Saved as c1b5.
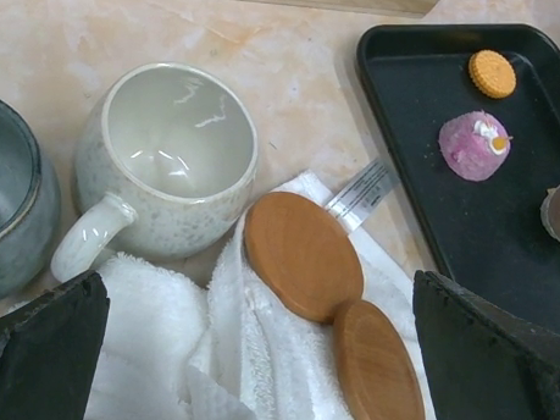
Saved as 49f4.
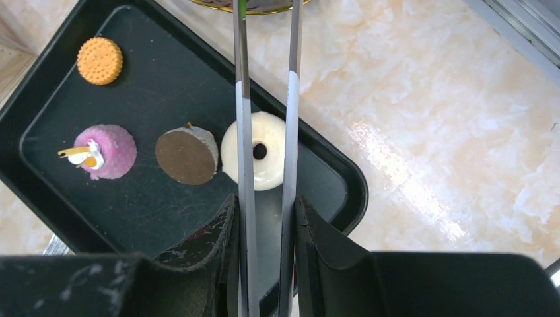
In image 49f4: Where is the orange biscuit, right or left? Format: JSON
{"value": "left"}
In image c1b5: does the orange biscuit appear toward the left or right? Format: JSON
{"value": "right"}
